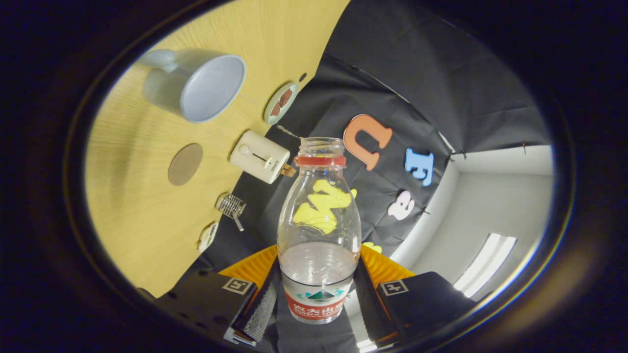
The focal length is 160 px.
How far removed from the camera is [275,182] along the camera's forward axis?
0.799 metres

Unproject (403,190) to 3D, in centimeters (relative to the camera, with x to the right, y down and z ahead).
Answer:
(61.1, 6.7, 105.4)

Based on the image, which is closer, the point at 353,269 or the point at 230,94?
the point at 353,269

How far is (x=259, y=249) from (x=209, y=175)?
713mm

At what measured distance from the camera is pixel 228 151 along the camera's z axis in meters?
0.401

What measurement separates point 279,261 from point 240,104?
36.0 cm

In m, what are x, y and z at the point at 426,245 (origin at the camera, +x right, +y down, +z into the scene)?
(1.148, 0.776, 1.300)

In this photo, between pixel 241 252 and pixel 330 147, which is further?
pixel 241 252

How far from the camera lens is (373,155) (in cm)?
92.6

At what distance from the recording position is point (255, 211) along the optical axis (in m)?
0.805

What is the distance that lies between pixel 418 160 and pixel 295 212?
4.050 feet

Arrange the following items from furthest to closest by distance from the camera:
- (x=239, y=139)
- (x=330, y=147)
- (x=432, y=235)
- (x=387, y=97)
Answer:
(x=432, y=235), (x=387, y=97), (x=239, y=139), (x=330, y=147)

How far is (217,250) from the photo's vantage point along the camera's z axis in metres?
0.796

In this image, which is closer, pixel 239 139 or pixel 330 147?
pixel 330 147

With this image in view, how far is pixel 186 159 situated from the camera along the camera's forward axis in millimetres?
216

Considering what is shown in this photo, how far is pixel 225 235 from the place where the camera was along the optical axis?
31.23 inches

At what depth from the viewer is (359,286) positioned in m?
0.090

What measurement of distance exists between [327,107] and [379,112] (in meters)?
0.348

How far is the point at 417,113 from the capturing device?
91.0cm

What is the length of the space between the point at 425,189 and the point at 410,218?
30.2 cm

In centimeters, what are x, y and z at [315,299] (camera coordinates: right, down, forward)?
(-0.2, 10.2, 9.0)

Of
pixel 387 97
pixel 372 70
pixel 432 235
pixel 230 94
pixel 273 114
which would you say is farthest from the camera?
pixel 432 235

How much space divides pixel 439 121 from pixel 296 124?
102.7cm
